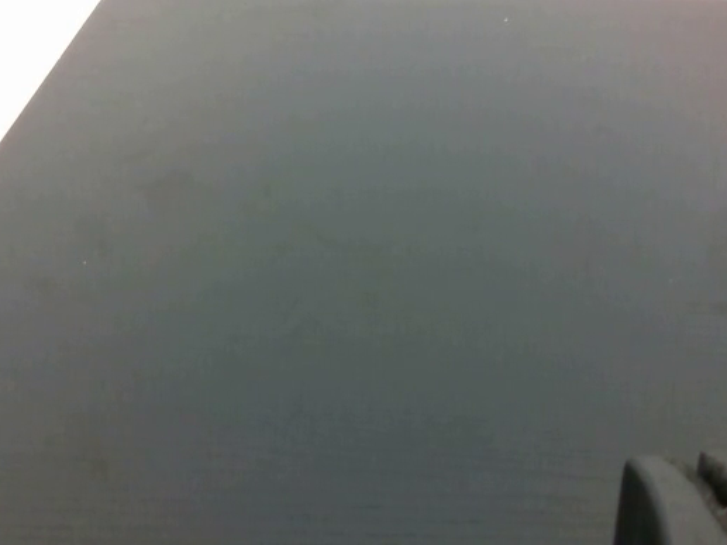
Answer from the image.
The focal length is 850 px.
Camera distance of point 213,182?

about 0.394 metres

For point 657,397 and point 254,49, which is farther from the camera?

point 254,49

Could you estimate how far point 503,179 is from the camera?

about 0.401 metres

